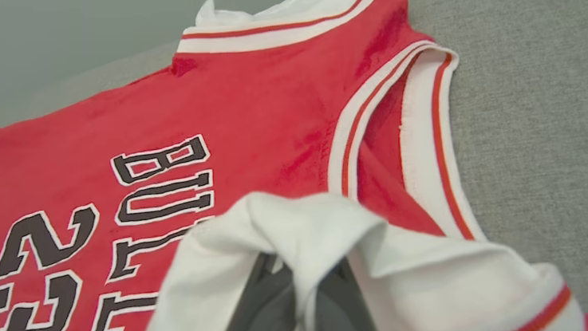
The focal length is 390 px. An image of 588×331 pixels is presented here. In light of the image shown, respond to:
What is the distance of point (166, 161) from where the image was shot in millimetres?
239

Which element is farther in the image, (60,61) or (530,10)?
(60,61)

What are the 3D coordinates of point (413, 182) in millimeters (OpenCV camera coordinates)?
(52, 8, 172)

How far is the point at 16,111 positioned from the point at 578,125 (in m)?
0.465

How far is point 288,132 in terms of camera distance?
213 mm

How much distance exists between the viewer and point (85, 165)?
0.268 m

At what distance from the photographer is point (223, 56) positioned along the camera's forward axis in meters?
0.275

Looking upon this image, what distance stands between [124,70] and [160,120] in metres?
0.137

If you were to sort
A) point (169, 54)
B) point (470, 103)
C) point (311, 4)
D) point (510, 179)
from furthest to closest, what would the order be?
point (169, 54) > point (311, 4) > point (470, 103) > point (510, 179)

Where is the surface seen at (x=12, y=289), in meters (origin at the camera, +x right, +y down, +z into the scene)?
(-0.165, 0.073, 0.219)

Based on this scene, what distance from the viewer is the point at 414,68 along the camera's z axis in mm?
212

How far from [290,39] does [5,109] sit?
341 millimetres

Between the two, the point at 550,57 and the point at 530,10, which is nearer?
the point at 550,57

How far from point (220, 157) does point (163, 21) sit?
0.538m

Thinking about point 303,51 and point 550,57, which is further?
point 303,51

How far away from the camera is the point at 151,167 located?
0.242 metres

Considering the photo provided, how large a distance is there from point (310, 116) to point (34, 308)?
183 mm

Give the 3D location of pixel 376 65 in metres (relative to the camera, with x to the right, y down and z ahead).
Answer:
(0.045, -0.054, 0.219)

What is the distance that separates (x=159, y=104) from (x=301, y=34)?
11.0 cm

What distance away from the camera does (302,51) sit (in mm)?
253

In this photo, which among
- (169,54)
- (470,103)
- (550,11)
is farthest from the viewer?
(169,54)

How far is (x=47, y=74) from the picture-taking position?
0.787 meters

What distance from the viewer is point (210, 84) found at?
0.887 ft
